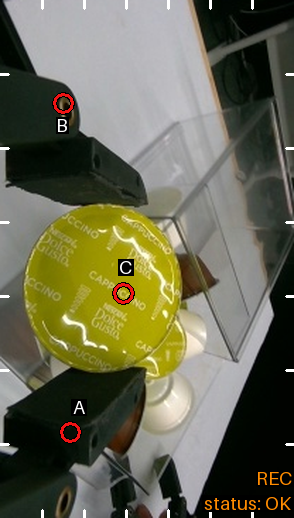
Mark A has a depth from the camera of 2.6 inches.
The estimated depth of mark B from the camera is 2.5 inches.
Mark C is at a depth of 3.5 inches.
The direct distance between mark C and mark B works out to 2.0 inches.
